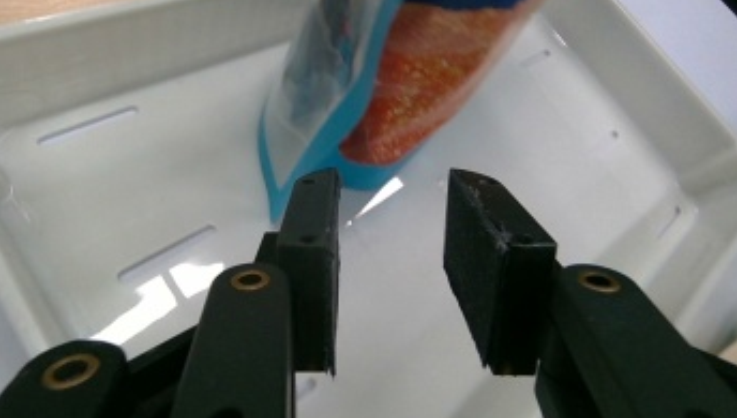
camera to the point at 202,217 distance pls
About 16.5 cm
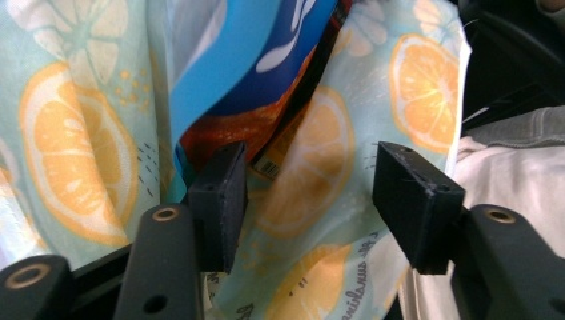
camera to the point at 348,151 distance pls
About 11.9 cm
